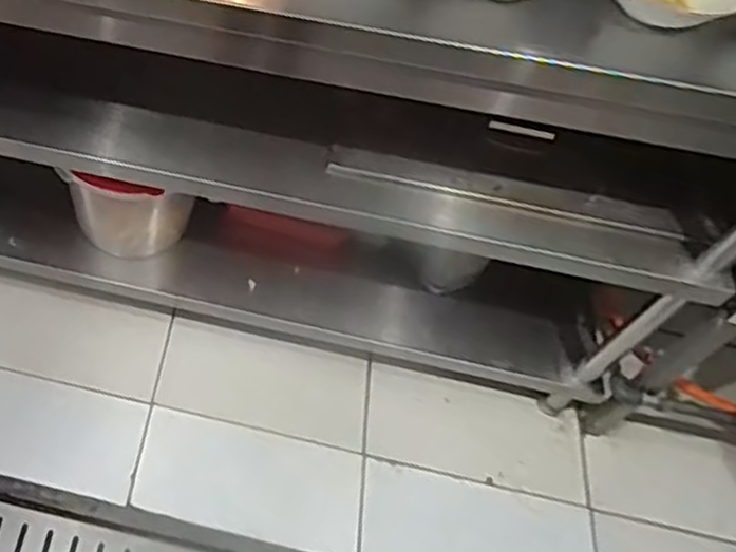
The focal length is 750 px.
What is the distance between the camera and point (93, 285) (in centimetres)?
150.4

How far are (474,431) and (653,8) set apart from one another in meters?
0.898

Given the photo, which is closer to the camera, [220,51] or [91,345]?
[220,51]

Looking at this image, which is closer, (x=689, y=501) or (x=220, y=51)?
(x=220, y=51)

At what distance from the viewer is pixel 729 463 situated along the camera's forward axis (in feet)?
5.606

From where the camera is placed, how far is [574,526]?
1556 millimetres

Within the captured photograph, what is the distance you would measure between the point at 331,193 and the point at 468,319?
1.643 ft

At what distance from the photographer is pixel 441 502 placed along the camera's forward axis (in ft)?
4.928

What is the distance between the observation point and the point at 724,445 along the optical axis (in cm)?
170.8

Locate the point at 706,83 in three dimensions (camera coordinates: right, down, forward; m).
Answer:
(0.388, -0.239, 1.008)

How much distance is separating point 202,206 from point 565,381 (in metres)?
0.735

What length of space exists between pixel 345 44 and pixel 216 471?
0.797 m

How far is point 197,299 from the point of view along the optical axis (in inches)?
58.71

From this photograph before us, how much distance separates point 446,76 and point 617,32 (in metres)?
0.304

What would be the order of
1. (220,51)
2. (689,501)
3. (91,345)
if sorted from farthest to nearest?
(689,501), (91,345), (220,51)

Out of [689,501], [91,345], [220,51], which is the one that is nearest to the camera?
[220,51]

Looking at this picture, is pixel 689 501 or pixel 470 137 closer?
pixel 470 137

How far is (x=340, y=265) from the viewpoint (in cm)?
151.1

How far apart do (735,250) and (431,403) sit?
62.4 centimetres

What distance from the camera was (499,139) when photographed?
4.219 ft

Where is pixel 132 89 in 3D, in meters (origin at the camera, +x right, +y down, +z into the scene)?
(-0.425, -0.338, 1.280)

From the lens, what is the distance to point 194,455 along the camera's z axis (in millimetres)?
1409

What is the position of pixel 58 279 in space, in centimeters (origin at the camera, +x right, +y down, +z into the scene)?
(-65.8, 1.4, 151.5)
